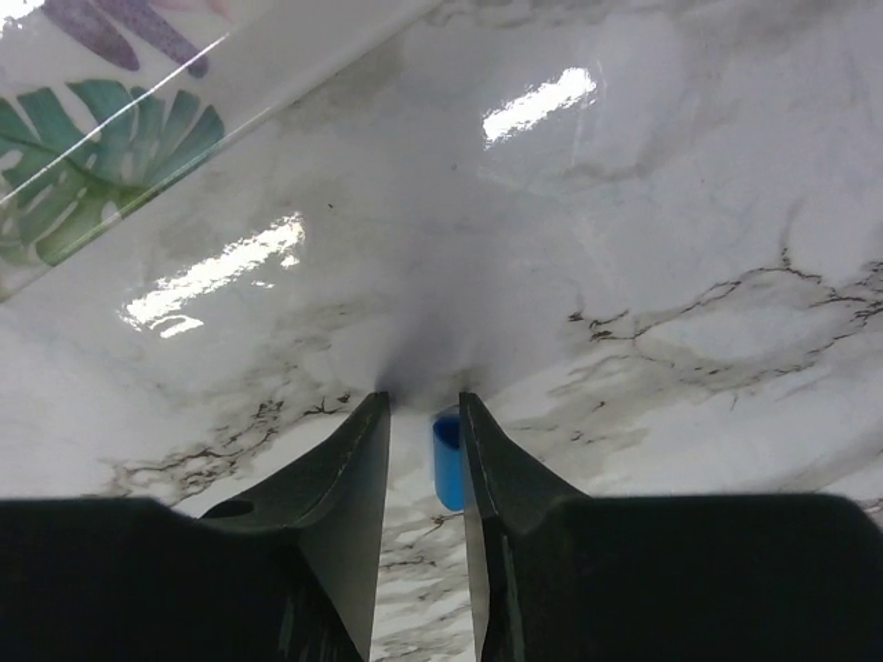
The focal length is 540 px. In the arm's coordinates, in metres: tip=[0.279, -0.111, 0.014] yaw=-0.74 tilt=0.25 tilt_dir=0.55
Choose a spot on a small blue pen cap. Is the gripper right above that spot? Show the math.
Small blue pen cap: at (446, 428)
Spot straight below the gripper: (422, 397)
Gap right in the image: about 0.007 m
Gap up in the image: about -0.010 m
Image right, in the arm's axes = (cos(yaw), sin(yaw)) = (cos(-0.74), sin(-0.74)) = (0.738, -0.674)
Image up, in the arm's axes = (-sin(yaw), cos(yaw)) = (0.674, 0.738)
Move = gap right * image right + gap up * image up = 0.007 * (0.738, -0.674) + (-0.010) * (0.674, 0.738) = (-0.002, -0.012) m
New position = tip + move = (0.279, -0.111) + (-0.002, -0.012) = (0.277, -0.123) m
Length of the move = sqrt((-0.002)^2 + (-0.012)^2) = 0.012 m
Lined up (within 0.02 m)? 0.012 < 0.02, so yes
